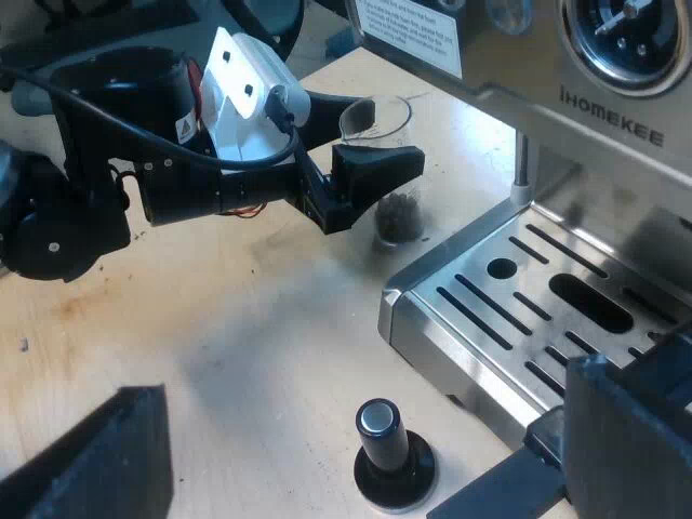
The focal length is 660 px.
<question>Say whether the espresso machine near <604, 97> sits closer to the lens than the black knob near <381, 438> does. Answer in JSON.</question>
<answer>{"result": true}</answer>
<question>Which one's further back, the surface at <344, 44> or the surface at <255, 415>? Answer in JSON.</question>
<answer>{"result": "surface at <344, 44>"}</answer>
<question>Let me know the depth of the surface at <402, 463>. (in millimeters) Answer in JSON.</question>
<answer>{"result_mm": 384}</answer>
